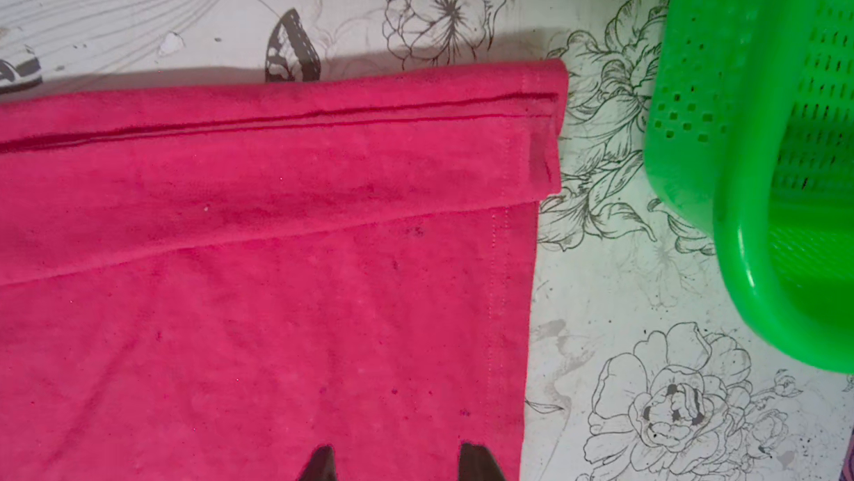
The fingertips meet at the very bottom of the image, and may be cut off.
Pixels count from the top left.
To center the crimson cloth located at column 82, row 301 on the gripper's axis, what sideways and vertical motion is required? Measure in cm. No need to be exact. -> left: 14 cm, down: 4 cm
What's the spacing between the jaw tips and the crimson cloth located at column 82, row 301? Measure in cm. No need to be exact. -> approx. 18 cm
